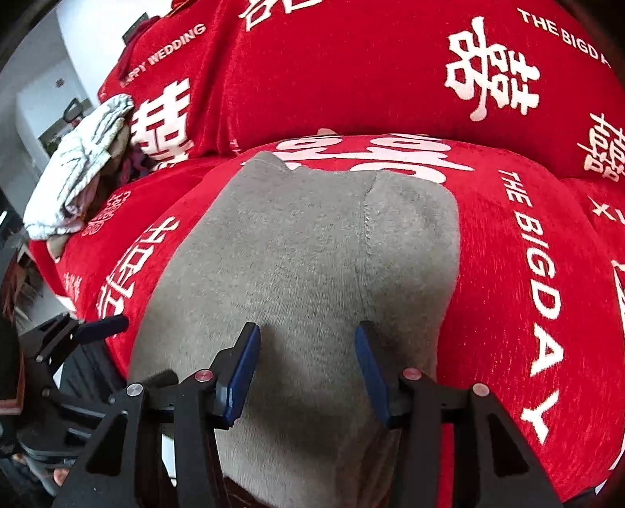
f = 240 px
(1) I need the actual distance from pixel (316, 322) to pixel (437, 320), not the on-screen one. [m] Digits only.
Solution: 0.061
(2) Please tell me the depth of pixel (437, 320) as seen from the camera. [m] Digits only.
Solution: 0.104
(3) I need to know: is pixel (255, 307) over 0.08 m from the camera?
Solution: yep
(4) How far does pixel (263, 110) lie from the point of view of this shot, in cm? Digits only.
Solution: 46.0
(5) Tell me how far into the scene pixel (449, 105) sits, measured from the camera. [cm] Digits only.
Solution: 31.3
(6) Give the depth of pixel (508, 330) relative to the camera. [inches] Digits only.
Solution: 4.8
